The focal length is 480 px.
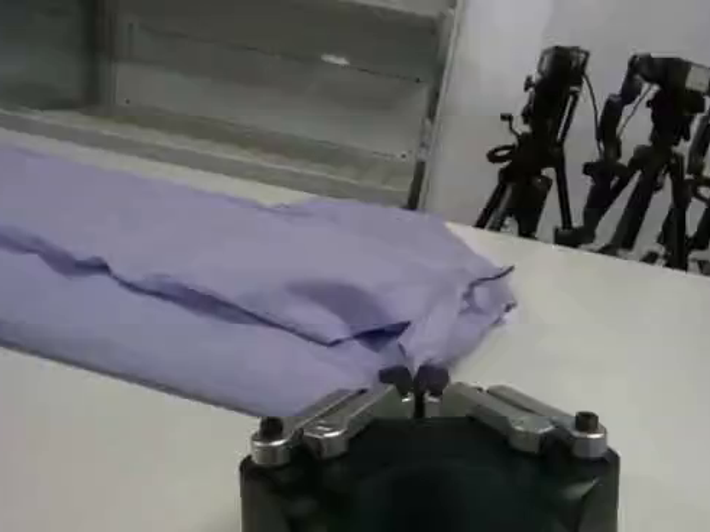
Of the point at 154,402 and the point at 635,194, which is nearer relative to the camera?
the point at 154,402

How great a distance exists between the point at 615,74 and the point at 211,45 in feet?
3.69

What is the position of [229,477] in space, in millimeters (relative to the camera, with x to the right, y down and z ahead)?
(-49, 84, 192)

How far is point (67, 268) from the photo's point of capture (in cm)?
33.3

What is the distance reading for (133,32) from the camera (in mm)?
1352

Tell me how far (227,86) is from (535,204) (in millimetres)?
895

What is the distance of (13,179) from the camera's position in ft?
1.53

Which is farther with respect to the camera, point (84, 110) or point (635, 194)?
point (84, 110)

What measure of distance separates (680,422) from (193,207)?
0.42m

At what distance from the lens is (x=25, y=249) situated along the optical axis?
0.35 meters

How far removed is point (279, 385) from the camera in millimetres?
242

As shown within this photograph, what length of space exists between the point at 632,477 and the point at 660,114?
100.8 cm

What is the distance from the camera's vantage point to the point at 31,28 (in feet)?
3.82

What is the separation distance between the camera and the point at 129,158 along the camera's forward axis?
2.083ft

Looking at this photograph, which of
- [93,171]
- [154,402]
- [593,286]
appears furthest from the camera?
[93,171]

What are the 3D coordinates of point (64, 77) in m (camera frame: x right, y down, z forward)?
(-0.726, -0.473, 1.281)

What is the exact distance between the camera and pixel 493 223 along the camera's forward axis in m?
1.03

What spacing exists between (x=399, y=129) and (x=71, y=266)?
1.06m

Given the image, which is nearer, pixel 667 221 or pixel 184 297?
pixel 184 297

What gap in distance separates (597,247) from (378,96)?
67.6 cm

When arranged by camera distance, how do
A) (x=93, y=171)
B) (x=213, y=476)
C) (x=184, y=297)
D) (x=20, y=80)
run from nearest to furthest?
(x=213, y=476) → (x=184, y=297) → (x=93, y=171) → (x=20, y=80)

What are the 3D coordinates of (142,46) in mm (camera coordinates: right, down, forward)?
(-570, -592, 1360)

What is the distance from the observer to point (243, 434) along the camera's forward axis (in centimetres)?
21.5
